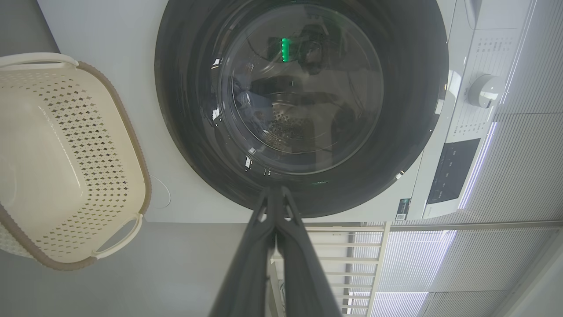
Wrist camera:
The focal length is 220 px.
depth reading for pixel (307, 71) - 38 cm
pixel (214, 208) camera range - 54 cm
pixel (201, 266) vs pixel (326, 129) farther - pixel (201, 266)
depth of pixel (64, 157) - 41 cm
range to pixel (252, 94) - 41 cm
distance from pixel (252, 94) to pixel (201, 266) - 83 cm
pixel (326, 129) ↔ pixel (307, 71) distance - 11 cm
pixel (230, 112) / pixel (214, 208) distance - 25 cm
